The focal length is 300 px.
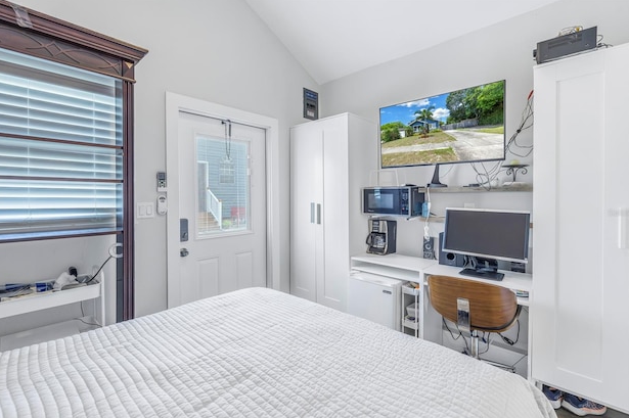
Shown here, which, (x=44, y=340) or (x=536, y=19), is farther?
(x=536, y=19)

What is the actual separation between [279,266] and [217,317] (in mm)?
1739

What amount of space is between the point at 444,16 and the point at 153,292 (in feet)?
10.7

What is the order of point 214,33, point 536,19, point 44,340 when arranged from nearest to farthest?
point 44,340, point 536,19, point 214,33

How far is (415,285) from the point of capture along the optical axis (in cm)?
245

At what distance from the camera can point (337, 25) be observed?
2893 millimetres

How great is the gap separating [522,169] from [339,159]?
150 cm

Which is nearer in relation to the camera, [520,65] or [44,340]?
[44,340]

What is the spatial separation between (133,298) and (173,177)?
978 mm

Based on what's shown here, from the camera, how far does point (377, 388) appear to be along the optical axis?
95 cm

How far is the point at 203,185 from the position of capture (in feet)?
9.02

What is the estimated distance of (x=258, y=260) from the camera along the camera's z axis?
10.4ft

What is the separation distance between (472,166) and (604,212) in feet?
3.25

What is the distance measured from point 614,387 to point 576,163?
1.28 meters

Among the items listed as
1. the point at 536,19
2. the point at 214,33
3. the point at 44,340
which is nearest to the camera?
the point at 44,340

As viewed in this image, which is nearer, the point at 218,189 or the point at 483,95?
the point at 483,95

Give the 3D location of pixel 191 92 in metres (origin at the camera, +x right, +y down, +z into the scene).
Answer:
(-1.04, -0.99, 2.56)

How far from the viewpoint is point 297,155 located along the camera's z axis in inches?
130

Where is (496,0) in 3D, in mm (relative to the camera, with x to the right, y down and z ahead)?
(1380, -1580, 2267)

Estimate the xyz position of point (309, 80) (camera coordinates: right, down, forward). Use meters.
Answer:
(-0.06, -1.55, 3.60)

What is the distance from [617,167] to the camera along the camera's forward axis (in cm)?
162

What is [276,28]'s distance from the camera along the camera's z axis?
3152 mm

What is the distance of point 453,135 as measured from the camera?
2.58 m
